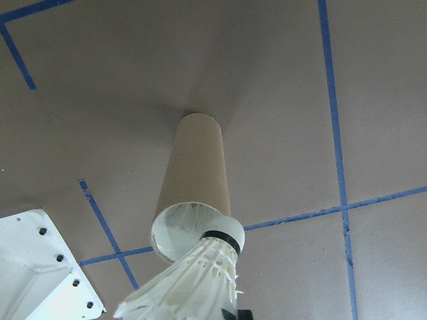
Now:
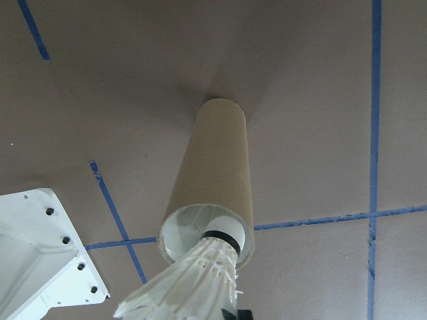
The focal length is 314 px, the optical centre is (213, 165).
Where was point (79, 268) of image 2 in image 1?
[74, 284]
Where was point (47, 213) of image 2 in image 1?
[40, 233]
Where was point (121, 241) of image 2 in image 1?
[113, 254]
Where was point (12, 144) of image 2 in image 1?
[3, 170]
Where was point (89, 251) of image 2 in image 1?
[83, 267]
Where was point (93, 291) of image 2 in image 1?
[89, 306]
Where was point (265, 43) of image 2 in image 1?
[232, 62]
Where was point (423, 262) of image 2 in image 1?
[394, 248]
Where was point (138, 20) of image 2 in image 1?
[116, 48]
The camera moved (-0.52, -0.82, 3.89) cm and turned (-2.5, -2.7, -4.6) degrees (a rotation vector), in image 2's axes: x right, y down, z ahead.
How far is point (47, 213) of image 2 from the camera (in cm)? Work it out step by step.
Match in image 1: (40, 233)
Lens distortion: small
Without the rotation = (40, 233) rotated by (2.5, 2.7, 4.6) degrees = (56, 204)
Disparity in x = 56 − 47 = 9 px, too small to triangulate
Depth by eye ≈ 50.4 cm
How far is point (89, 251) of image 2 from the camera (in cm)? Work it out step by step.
Match in image 1: (83, 267)
Lens distortion: small
Without the rotation = (83, 267) rotated by (2.5, 2.7, 4.6) degrees = (95, 241)
Disparity in y = 241 − 251 = -10 px
Pixels from centre = 241 − 165 = 76 px
Depth = (focal length × move down − pixels from centre × move ahead) ÷ disparity = (314 × (-0.82) − 76 × 3.89) ÷ (-10) = (-257.48 − 295.64) ÷ (-10) = -553.12 ÷ (-10) = 55.3 cm
